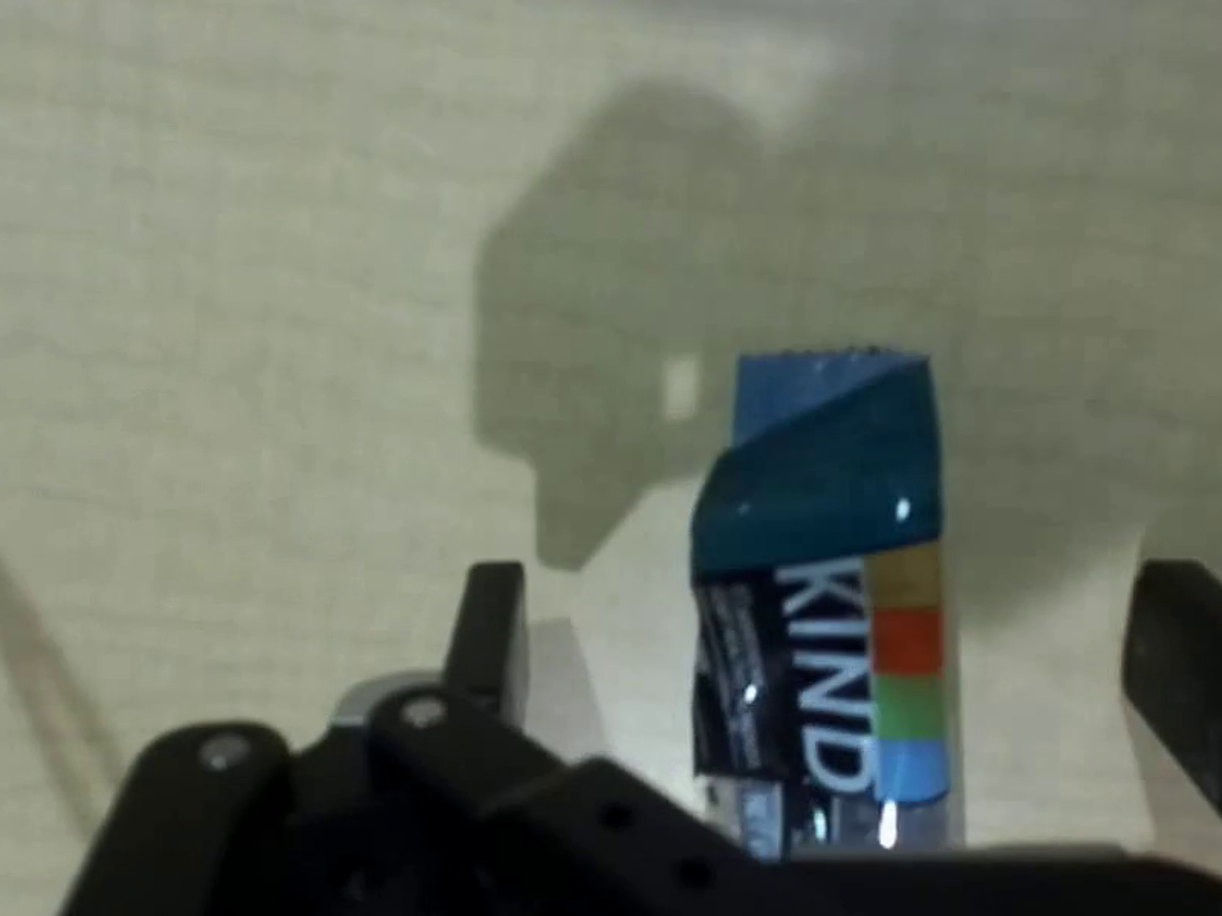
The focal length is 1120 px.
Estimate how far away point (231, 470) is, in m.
0.190
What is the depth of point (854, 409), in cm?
15.3
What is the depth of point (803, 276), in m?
0.165
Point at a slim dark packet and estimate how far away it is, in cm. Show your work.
Position in the image: (820, 516)
Endpoints: (698, 609), (944, 600)
Size in the image = sqrt((944 - 698)^2 + (609 - 600)^2) = 246 px
Real size: about 3.3 cm
Distance from the camera = focal length * real size / size in the image = 1120 * 3.3 / 246 = 15.0 cm
